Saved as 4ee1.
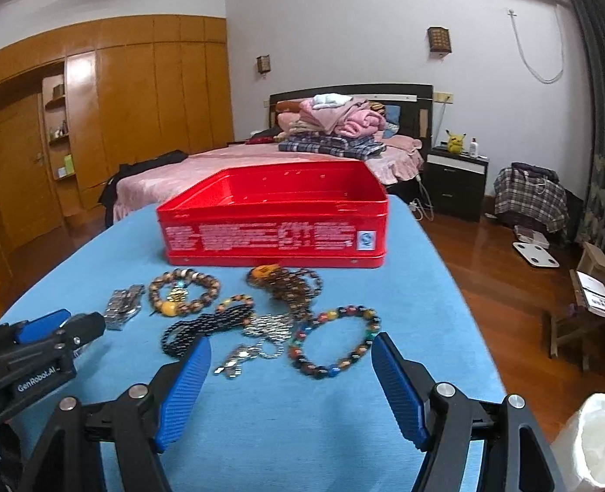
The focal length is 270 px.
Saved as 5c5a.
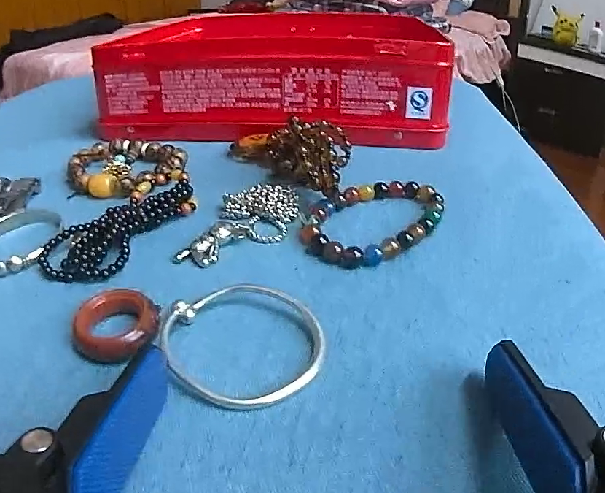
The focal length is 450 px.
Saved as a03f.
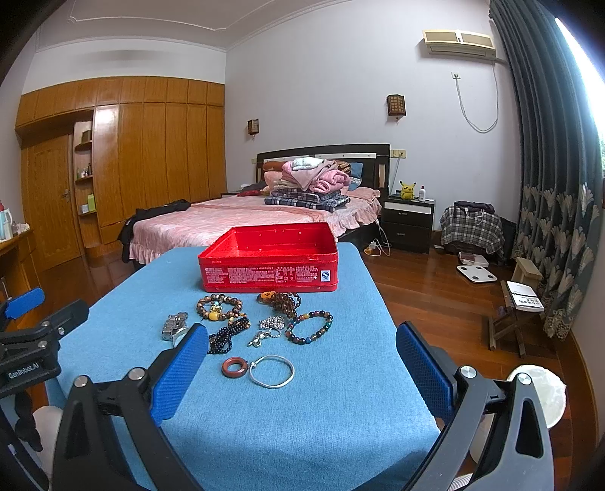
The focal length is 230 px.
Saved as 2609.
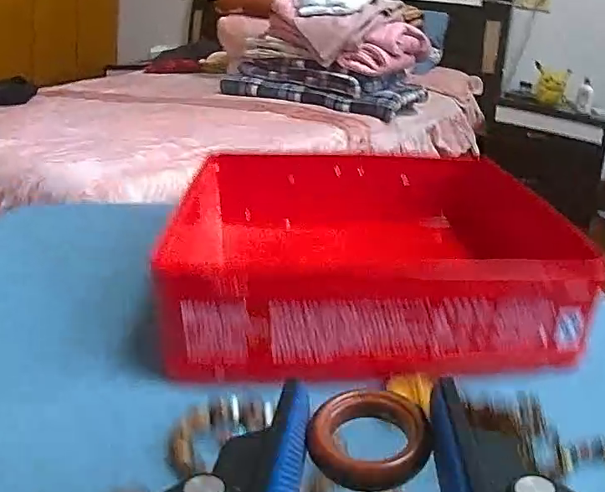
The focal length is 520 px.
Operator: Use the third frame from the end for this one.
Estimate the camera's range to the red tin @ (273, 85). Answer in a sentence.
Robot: The red tin @ (273, 85) appears at a camera distance of 0.26 m.
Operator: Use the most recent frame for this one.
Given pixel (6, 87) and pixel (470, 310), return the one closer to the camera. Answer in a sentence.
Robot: For pixel (6, 87) versus pixel (470, 310), closer to the camera is pixel (470, 310).
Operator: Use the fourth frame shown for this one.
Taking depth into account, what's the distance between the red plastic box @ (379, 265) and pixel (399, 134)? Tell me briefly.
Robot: Straight-line distance, the red plastic box @ (379, 265) to pixel (399, 134): 1.32 m.
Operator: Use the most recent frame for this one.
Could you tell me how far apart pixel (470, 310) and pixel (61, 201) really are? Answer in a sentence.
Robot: Pixel (470, 310) and pixel (61, 201) are 0.70 m apart.
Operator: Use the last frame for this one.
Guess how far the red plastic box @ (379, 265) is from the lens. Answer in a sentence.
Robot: The photo places the red plastic box @ (379, 265) at a depth of 0.24 m.
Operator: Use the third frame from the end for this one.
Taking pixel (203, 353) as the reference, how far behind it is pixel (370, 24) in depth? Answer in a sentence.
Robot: Measured from the camera, pixel (370, 24) sits behind pixel (203, 353) by 0.30 m.
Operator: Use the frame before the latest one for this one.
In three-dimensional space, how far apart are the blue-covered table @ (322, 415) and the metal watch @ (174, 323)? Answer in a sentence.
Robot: Taking depth into account, the blue-covered table @ (322, 415) and the metal watch @ (174, 323) are 0.23 m apart.
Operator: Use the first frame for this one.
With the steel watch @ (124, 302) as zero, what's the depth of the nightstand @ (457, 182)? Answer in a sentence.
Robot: The distance from the camera to the nightstand @ (457, 182) exceeds that to the steel watch @ (124, 302) by 1.48 m.
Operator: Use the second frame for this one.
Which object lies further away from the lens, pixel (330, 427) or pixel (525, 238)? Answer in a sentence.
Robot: Between pixel (330, 427) and pixel (525, 238), the more distant from the lens is pixel (525, 238).
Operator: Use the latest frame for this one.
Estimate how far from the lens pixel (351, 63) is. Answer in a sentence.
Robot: The range from the camera to pixel (351, 63) is 1.37 m.
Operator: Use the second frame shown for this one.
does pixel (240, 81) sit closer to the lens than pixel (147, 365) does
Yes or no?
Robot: No
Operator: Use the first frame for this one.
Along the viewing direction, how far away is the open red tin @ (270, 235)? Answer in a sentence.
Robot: Judging by eye, the open red tin @ (270, 235) is 0.25 m from the camera.
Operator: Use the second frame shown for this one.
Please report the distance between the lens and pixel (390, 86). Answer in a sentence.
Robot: Relative to the camera, pixel (390, 86) sits at a depth of 0.25 m.
